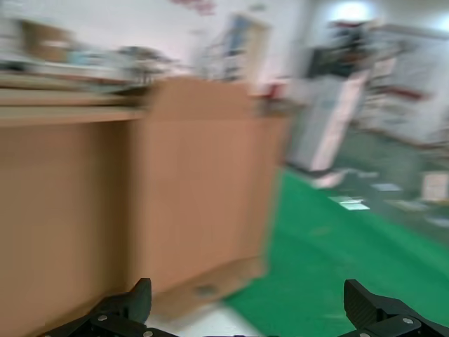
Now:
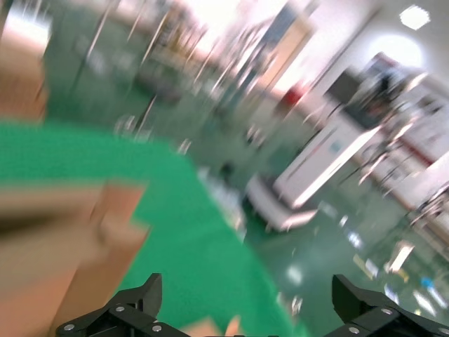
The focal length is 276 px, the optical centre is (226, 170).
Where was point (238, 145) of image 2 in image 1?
hidden
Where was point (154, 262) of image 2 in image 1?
hidden
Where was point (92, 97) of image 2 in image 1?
hidden
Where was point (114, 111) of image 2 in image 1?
hidden
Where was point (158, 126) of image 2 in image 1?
hidden
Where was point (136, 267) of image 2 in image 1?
hidden
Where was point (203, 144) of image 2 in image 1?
hidden
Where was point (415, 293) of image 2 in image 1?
out of view
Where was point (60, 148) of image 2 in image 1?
hidden
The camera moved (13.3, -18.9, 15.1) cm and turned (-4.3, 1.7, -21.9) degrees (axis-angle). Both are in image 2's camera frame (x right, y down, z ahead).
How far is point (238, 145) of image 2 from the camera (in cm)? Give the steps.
Same point in image 1: hidden, so can't triangulate
Depth by eye: about 340.1 cm
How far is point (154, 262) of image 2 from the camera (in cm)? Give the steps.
Same point in image 1: hidden, so can't triangulate
Depth by eye: about 56.7 cm
